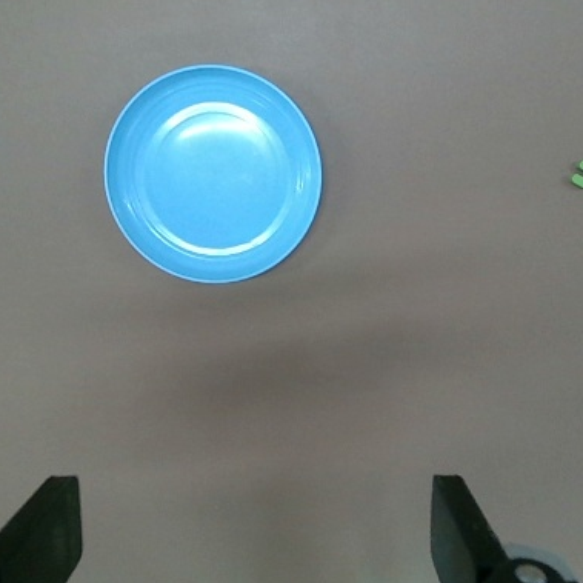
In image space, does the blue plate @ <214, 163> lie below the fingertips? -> no
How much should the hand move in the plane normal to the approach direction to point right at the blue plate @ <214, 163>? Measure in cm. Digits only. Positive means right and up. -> (-6.6, 12.1)
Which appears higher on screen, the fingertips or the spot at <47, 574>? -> the fingertips
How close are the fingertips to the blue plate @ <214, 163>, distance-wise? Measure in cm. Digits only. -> 43.0
